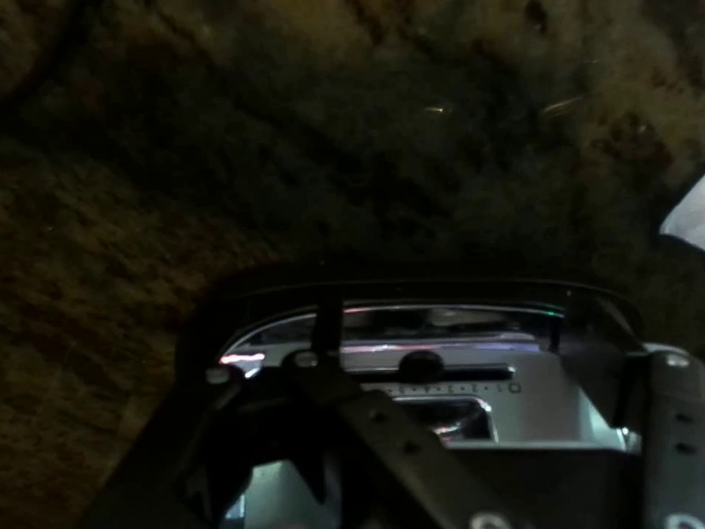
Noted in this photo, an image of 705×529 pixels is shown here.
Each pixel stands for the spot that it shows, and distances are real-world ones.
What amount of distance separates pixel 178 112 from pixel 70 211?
5.8 centimetres

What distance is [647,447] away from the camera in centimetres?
8.7

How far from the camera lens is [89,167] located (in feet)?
0.58

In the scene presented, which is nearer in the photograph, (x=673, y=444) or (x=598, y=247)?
(x=673, y=444)

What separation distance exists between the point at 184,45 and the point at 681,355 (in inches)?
5.98

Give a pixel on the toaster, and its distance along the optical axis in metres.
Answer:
(540, 408), 0.166 metres

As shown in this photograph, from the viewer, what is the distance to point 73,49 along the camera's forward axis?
0.15 metres

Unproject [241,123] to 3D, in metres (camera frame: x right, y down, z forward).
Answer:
(-0.035, -0.044, 0.170)

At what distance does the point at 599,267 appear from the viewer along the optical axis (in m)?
0.21

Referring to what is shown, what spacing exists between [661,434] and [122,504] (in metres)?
0.09

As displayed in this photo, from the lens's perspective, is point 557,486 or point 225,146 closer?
point 557,486

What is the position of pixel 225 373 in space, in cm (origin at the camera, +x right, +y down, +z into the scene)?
(-2.7, 2.3, 11.4)

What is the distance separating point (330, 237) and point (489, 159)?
0.204 ft

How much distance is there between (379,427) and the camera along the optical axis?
0.09 meters

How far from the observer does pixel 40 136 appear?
171mm

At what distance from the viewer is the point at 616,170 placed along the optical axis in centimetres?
18.3

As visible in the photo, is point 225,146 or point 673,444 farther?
point 225,146

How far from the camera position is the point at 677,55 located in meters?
0.16
